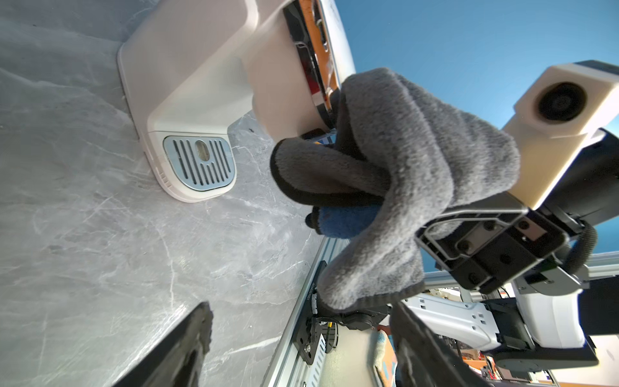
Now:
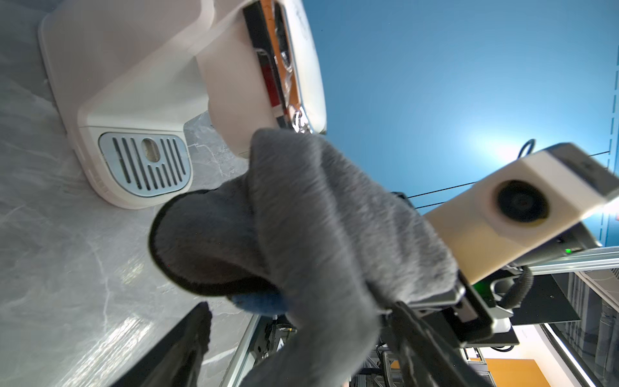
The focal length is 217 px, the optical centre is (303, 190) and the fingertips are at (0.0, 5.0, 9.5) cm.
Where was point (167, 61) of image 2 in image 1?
[217, 66]
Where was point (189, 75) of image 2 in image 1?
[234, 78]
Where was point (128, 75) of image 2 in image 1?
[187, 83]
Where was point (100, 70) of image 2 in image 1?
[165, 82]
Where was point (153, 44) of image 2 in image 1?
[207, 53]
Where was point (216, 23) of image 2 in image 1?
[259, 26]
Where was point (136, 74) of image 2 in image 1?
[193, 80]
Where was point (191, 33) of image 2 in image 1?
[238, 38]
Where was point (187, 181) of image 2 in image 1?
[232, 178]
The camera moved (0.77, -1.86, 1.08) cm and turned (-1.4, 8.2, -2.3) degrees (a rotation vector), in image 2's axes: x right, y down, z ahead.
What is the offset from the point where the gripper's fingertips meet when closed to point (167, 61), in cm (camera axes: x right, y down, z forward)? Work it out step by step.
Match in image 1: (217, 66)
Lens distortion: small
With the camera's turn undone = (217, 66) rotated by (1.4, -8.2, 2.3) degrees = (183, 45)
Disparity in x = 183 - 167 = 16 px
Pixels from centre = 183 - 303 = -120 px
Depth = (focal length * move right - pixels from centre * move ahead) / disparity = (217 * 0.77 - (-120) * 1.08) / 16 = (167.09 - (-129.6)) / 16 = 296.69 / 16 = 18.5 cm
Right of the camera ≈ -11.6 cm
Down from the camera ≈ -10.3 cm
From the fingertips = (right, down, depth) - fingertips = (-11.6, -10.3, 18.5) - (0.0, 5.0, 9.5) = (-11.6, -15.3, 9.0) cm
If I closed now, would that point be between the fingertips? no
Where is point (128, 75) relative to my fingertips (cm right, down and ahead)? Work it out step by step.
Match in image 1: (187, 83)
Lens distortion: small, but non-square pixels can throw off triangulation
Estimated depth ≈ 18.2 cm
Right of the camera ≈ -14.7 cm
Down from the camera ≈ -9.0 cm
From the fingertips = (right, down, depth) - fingertips = (-14.7, -9.0, 18.2) - (0.0, 5.0, 9.5) = (-14.7, -14.0, 8.7) cm
If I closed now, would that point be between the fingertips? no
